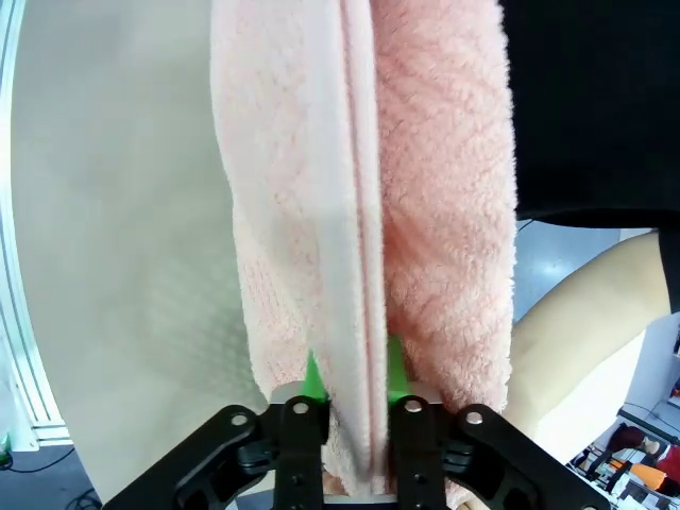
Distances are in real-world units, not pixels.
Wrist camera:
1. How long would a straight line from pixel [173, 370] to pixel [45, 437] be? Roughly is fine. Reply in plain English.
Straight line: 39 cm.
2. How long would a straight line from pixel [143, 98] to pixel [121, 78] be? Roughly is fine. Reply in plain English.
Straight line: 4 cm.
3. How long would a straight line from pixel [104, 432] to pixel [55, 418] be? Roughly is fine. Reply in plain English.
Straight line: 21 cm.
